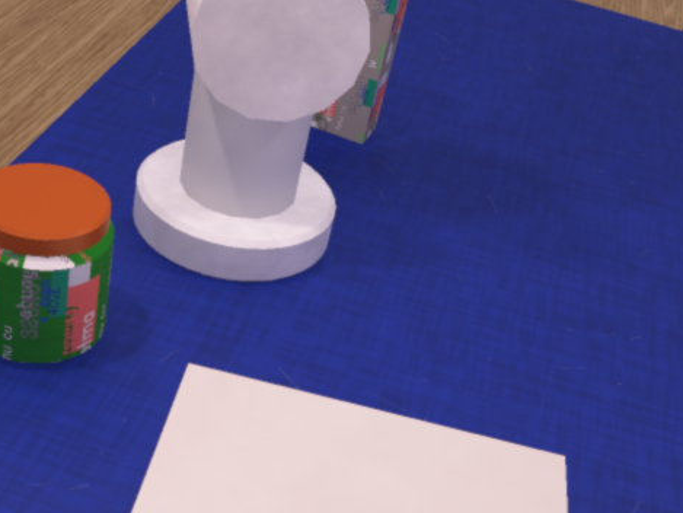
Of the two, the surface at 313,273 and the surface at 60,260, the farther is the surface at 313,273.
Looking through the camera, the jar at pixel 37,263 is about 0.620 metres away.
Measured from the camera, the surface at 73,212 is 0.637 metres away.
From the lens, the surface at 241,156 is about 0.748 metres away.
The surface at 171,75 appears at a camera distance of 1.003 metres.
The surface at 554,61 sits 1.205 metres from the camera.
